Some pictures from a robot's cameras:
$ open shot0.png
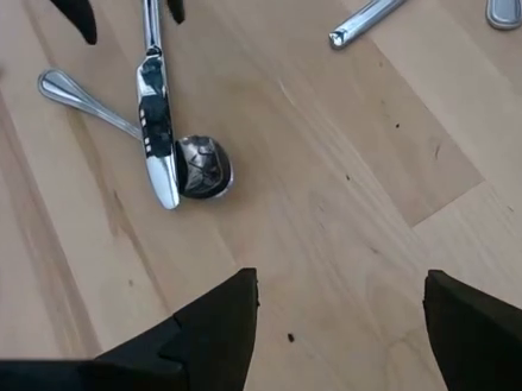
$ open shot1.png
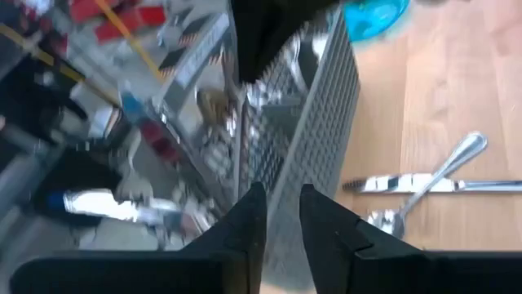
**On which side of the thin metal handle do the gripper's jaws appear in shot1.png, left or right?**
left

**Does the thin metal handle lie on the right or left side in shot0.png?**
left

